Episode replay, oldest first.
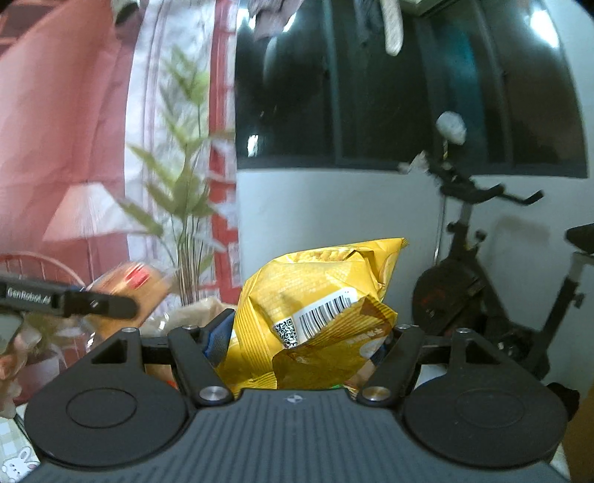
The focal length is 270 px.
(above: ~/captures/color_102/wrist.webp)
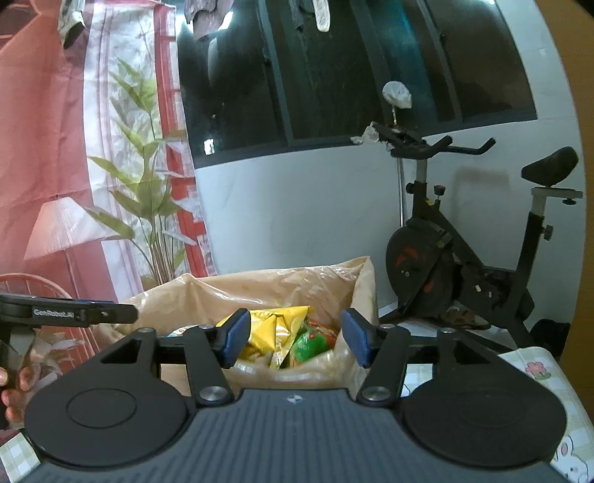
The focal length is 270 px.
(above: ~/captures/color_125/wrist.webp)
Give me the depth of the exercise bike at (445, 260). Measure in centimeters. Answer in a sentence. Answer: The distance from the camera to the exercise bike at (445, 260) is 108.4 centimetres.
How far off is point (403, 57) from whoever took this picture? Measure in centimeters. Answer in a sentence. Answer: Point (403, 57) lies at roughly 143.1 centimetres from the camera.
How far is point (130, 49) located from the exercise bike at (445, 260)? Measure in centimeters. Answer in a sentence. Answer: The vector from point (130, 49) to the exercise bike at (445, 260) has a length of 145.8 centimetres.
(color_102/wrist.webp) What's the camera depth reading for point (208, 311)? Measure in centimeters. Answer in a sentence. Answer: The depth at point (208, 311) is 38.0 centimetres.
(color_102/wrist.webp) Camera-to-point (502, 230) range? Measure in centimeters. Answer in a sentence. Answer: Point (502, 230) appears at a camera distance of 105.0 centimetres.
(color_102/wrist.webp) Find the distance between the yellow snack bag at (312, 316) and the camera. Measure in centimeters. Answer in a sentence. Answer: The distance between the lens and the yellow snack bag at (312, 316) is 10.4 centimetres.
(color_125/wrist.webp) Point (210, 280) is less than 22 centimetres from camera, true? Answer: no
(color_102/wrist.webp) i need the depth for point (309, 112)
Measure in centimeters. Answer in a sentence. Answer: The distance from the camera to point (309, 112) is 135.8 centimetres.
